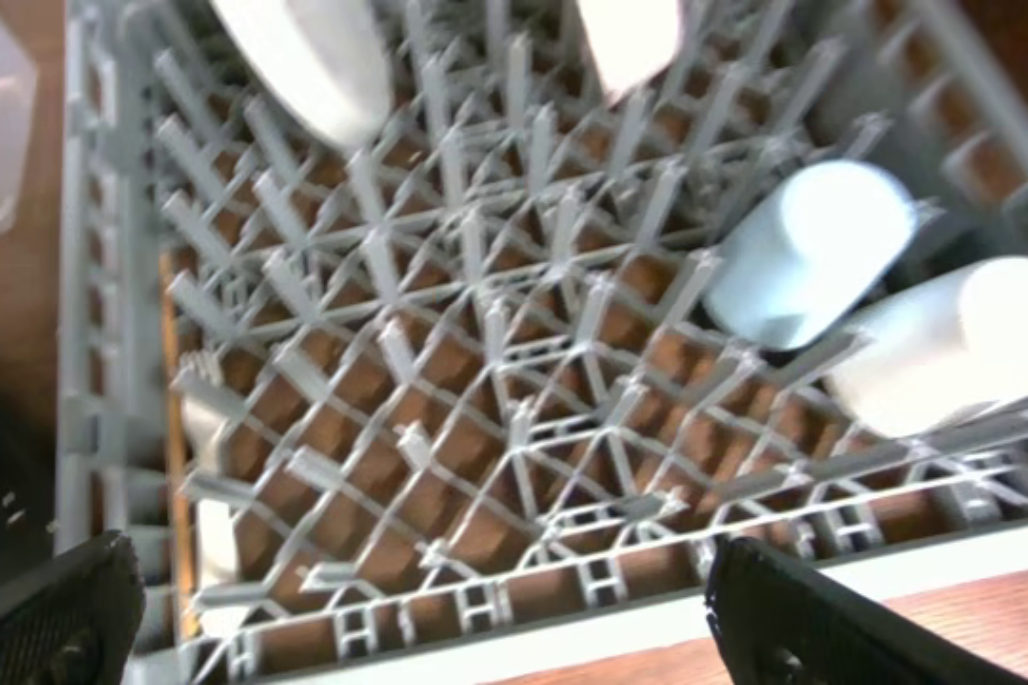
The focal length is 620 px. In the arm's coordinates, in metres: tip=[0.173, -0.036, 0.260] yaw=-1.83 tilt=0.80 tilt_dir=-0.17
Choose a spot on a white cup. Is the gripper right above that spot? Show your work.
White cup: pixel (947, 364)
Going straight down, the gripper lands at: (471, 578)
Error right in the image ≈ 0.220 m
Error up in the image ≈ 0.092 m
Image right, in the arm's axes = (cos(yaw), sin(yaw)) = (cos(-1.83), sin(-1.83)) = (-0.256, -0.967)
Image up, in the arm's axes = (-sin(yaw), cos(yaw)) = (0.967, -0.256)
Move = error right × image right + error up × image up = 0.220 × (-0.256, -0.967) + 0.092 × (0.967, -0.256) = (0.033, -0.236) m
Target = tip + move = (0.173, -0.036) + (0.033, -0.236) = (0.206, -0.272) m
Length of the move = √(0.033² + (-0.236)²) = 0.238 m
Lined up (within 0.02 m)? 0.238 ≥ 0.02, so no
